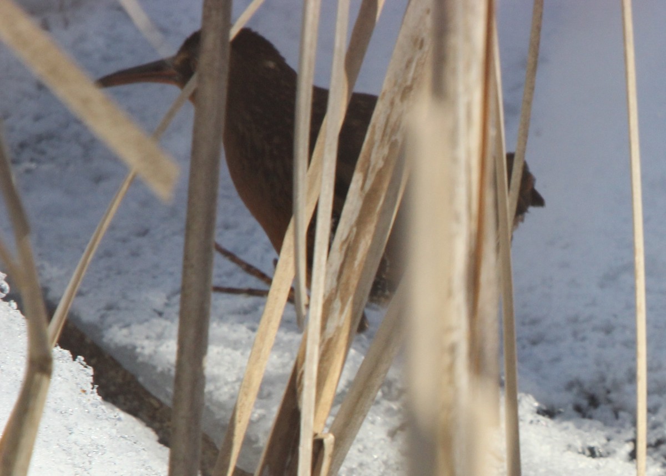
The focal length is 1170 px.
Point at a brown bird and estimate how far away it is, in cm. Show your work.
Location: (274, 138)
Edges: (154, 61), (514, 225)
Size in pixels = √((514 - 154)² + (225 - 61)²) = 396 px
Actual size ≈ 17.0 cm
Depth = focal length × actual size / size in pixels = 1170 × 17.0 / 396 = 50.2 cm
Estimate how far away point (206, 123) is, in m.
0.283
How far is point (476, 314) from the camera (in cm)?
26.2
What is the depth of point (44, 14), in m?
0.691
